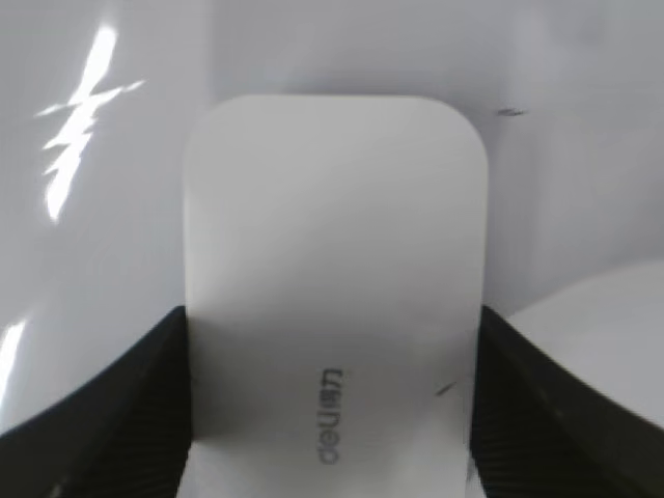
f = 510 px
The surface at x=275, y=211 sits 0.100 meters from the camera.
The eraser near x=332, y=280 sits 0.102 meters from the camera.
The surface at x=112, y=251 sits 0.142 meters from the camera.
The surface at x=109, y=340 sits 0.150 meters from the camera.
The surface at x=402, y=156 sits 0.099 meters from the camera.
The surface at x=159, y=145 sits 0.133 meters from the camera.
